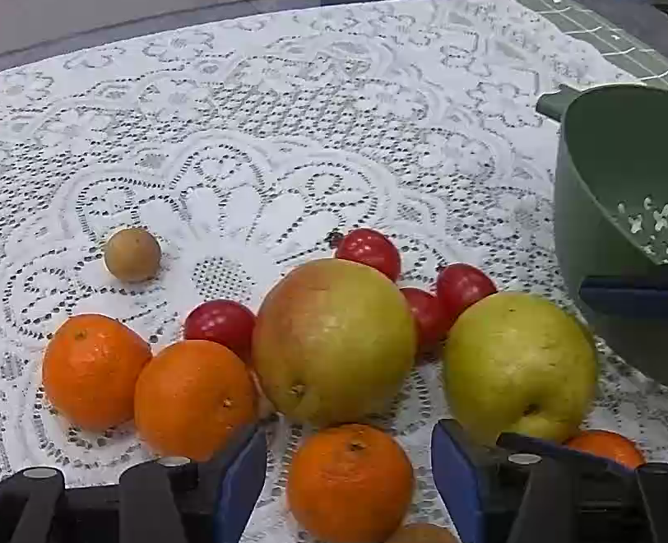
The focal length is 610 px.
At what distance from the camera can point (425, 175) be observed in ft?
1.211

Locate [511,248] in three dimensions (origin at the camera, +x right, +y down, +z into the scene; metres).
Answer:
(0.098, -0.013, 0.332)

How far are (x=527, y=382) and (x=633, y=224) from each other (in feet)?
0.673

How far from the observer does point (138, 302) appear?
28.3cm

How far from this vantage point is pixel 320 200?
34.7cm

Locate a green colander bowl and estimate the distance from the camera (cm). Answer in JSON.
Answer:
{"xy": [665, 199], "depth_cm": 35.5}

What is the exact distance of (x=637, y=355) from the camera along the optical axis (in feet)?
0.820

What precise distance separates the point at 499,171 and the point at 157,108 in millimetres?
235

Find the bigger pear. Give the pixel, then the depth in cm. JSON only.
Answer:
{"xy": [333, 341], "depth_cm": 21.2}

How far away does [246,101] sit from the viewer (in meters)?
0.417

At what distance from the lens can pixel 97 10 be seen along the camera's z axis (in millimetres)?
1362

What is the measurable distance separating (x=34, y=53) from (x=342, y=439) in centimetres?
146.0

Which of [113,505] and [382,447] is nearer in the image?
[113,505]

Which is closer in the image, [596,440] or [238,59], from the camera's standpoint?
[596,440]

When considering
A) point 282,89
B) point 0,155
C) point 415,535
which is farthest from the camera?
point 282,89

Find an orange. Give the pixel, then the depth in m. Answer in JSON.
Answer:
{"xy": [349, 486], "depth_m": 0.194}

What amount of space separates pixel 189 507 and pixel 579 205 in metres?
0.206

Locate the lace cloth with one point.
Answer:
(15, 168)

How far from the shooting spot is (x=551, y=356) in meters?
0.207

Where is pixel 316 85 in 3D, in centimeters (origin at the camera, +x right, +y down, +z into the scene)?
(-1.3, -13.7, 43.9)

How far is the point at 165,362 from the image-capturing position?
8.35 inches
